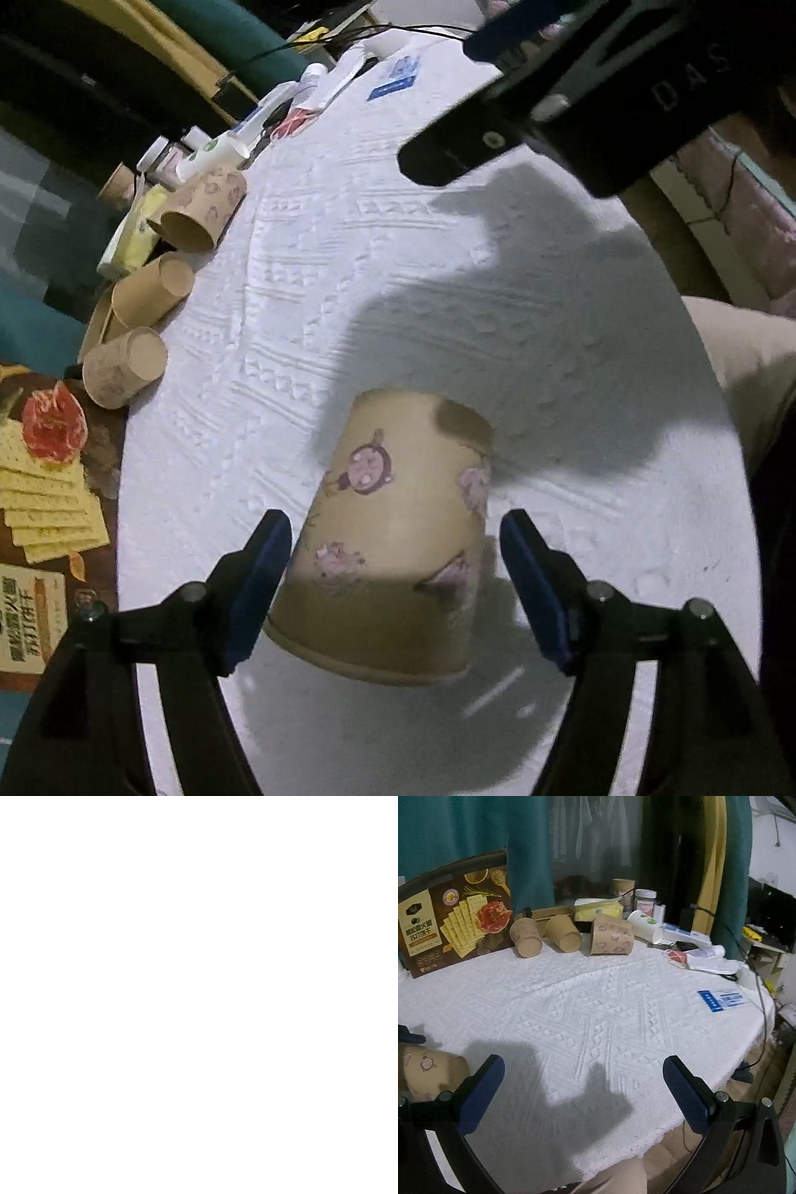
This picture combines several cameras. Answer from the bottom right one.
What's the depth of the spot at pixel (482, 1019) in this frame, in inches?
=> It's about 9 in away.
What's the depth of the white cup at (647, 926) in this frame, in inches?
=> It's about 16 in away.
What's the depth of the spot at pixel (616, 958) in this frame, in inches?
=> It's about 15 in away.
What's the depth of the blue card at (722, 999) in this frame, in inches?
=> It's about 11 in away.
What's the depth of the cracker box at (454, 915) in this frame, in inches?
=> It's about 12 in away.
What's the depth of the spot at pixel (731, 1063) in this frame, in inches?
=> It's about 8 in away.
